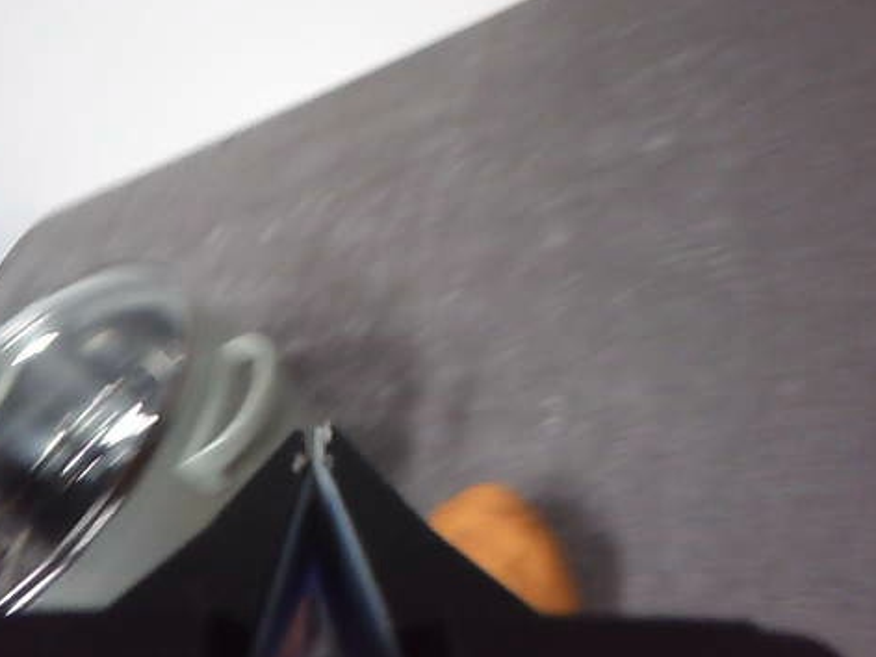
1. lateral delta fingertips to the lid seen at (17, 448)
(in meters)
left 0.17 m
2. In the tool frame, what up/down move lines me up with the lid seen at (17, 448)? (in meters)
down 0.19 m
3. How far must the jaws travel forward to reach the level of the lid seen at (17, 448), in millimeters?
311 mm
